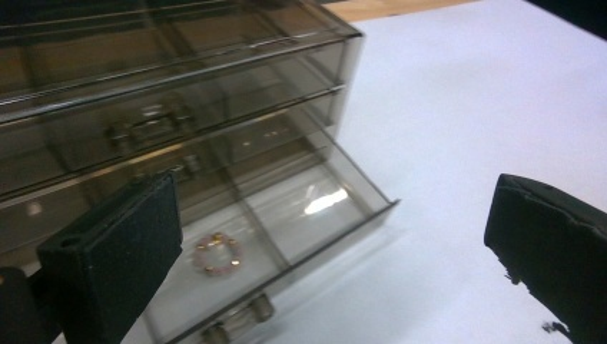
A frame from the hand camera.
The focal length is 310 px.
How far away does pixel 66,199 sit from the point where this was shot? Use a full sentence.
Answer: Seen from the camera, pixel 66,199 lies at a depth of 136 mm.
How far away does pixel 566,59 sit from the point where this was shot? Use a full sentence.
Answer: Seen from the camera, pixel 566,59 lies at a depth of 414 mm.
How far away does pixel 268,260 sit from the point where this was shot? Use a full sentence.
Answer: Seen from the camera, pixel 268,260 lies at a depth of 191 mm.
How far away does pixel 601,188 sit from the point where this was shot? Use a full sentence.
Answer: Seen from the camera, pixel 601,188 lies at a depth of 269 mm.
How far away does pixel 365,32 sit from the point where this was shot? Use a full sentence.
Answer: Seen from the camera, pixel 365,32 lies at a depth of 389 mm.
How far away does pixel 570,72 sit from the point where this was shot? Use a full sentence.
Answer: Seen from the camera, pixel 570,72 lies at a depth of 393 mm.
